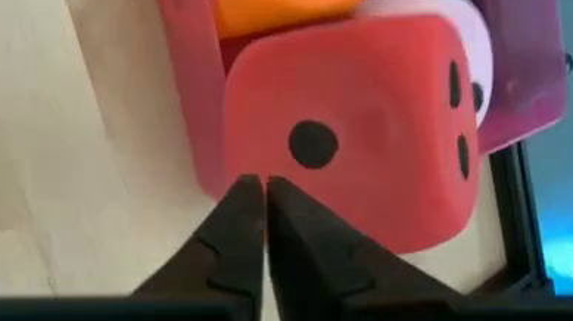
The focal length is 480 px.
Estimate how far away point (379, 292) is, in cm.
5.9
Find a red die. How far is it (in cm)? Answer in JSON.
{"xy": [351, 117], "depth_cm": 17.2}
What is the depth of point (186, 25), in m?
0.223
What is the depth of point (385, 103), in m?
0.167
